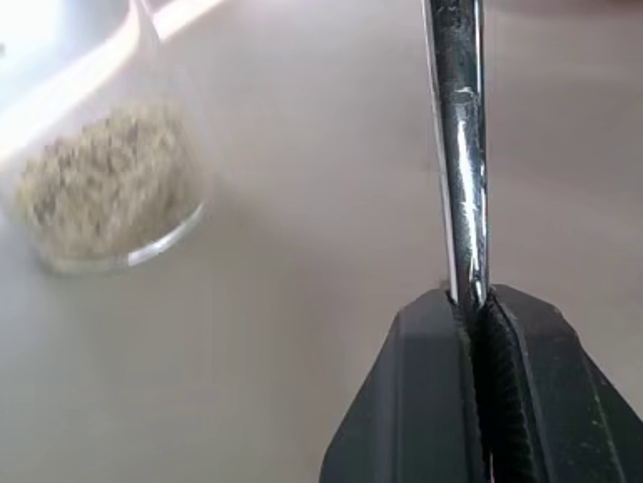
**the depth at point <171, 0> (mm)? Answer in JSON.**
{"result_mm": 308}

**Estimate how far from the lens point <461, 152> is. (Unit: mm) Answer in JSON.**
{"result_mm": 97}

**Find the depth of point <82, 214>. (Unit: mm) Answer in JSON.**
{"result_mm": 195}

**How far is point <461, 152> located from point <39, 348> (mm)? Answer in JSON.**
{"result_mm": 126}

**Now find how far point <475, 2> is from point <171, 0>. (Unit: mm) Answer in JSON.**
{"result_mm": 241}

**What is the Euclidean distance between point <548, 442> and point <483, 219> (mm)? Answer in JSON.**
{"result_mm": 44}

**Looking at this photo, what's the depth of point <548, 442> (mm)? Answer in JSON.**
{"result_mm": 61}

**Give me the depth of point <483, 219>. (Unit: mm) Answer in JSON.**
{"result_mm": 98}

